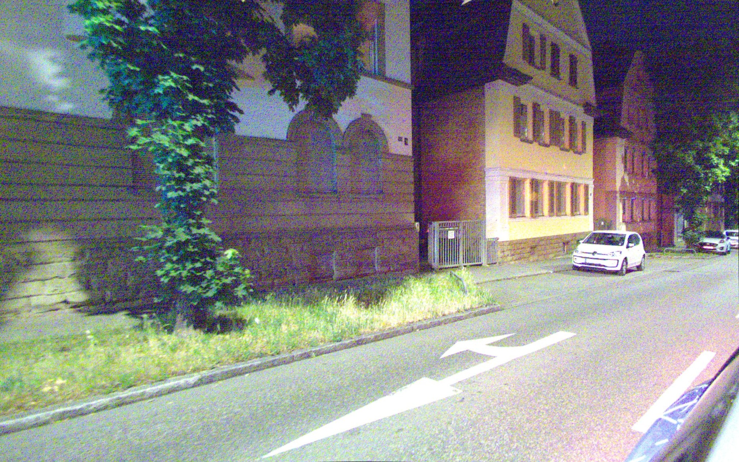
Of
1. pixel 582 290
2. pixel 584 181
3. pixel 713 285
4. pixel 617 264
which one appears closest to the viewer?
pixel 582 290

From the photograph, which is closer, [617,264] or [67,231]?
[67,231]

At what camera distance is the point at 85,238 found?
6192 mm

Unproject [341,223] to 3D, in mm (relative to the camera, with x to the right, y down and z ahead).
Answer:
(-565, -88, 9491)

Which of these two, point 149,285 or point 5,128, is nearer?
point 5,128

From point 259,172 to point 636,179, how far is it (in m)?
26.0

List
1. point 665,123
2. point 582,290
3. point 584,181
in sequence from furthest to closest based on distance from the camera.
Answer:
1. point 665,123
2. point 584,181
3. point 582,290

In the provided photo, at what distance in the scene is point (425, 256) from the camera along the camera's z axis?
14.9 metres

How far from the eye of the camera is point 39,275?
5.74 meters

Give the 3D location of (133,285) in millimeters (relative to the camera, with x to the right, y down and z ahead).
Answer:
(-3975, 975, 6575)

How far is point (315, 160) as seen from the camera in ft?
30.1

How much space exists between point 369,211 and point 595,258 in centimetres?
858

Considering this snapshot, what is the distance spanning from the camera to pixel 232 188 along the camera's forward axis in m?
7.72

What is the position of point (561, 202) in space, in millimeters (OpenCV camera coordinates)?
(9043, -1049, 17521)

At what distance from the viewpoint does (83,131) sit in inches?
241

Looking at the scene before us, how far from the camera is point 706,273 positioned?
515 inches

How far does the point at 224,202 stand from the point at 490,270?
846 cm

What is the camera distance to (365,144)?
10190 millimetres

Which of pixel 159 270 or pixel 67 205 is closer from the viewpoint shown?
pixel 159 270

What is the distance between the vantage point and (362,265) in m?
10.0

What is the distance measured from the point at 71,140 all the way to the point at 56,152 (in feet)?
0.92

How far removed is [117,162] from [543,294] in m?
8.95

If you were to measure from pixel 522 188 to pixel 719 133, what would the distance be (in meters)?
14.8
